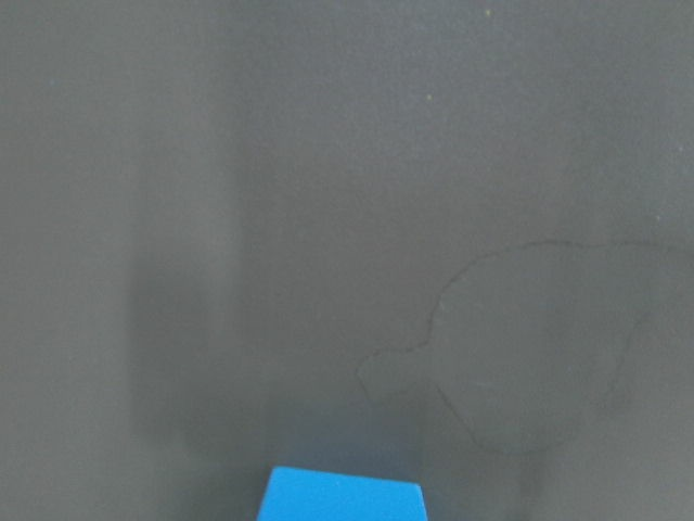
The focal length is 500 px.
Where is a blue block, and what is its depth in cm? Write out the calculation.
Location: (299, 494)
Edges: (266, 493), (421, 493)
Size in the image = 421 - 266 = 155 px
True size ≈ 4.9 cm
Depth = focal length · true size / size in the image = 500 · 4.9 / 155 = 15.8 cm
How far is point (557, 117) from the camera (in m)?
0.149
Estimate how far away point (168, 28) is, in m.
0.147
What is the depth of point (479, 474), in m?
0.165
